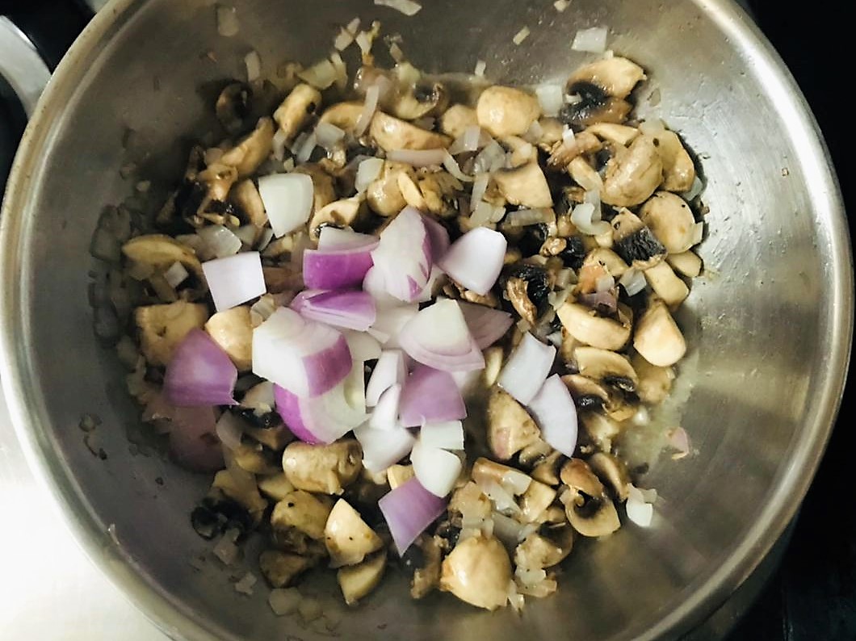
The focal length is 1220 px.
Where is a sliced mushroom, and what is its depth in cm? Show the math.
Position in the image: (403, 134)
Endpoints: (369, 127), (448, 144)
Size in the image = sqrt((448 - 369)^2 + (144 - 127)^2) = 81 px
True size ≈ 2.5 cm
Distance from the camera = focal length * true size / size in the image = 1220 * 2.5 / 81 = 37.7 cm
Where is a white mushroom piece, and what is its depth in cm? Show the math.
Position in the image: (601, 91)
Endpoints: (564, 122), (637, 64)
Size in the image = sqrt((637 - 564)^2 + (122 - 64)^2) = 93 px
True size ≈ 2.9 cm
Distance from the camera = focal length * true size / size in the image = 1220 * 2.9 / 93 = 38.0 cm
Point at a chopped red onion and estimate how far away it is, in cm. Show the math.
Position in the image: (300, 354)
Endpoints: (253, 335), (347, 373)
Size in the image = sqrt((347 - 253)^2 + (373 - 335)^2) = 101 px
True size ≈ 2.9 cm
Distance from the camera = focal length * true size / size in the image = 1220 * 2.9 / 101 = 35.0 cm
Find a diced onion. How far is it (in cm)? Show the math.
Position in the image: (527, 369)
Endpoints: (514, 396), (540, 341)
Size in the image = sqrt((540 - 514)^2 + (396 - 341)^2) = 61 px
True size ≈ 1.8 cm
Distance from the camera = focal length * true size / size in the image = 1220 * 1.8 / 61 = 36.0 cm
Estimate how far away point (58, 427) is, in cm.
31.7
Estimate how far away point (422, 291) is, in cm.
36.3
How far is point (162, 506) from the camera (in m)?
0.34
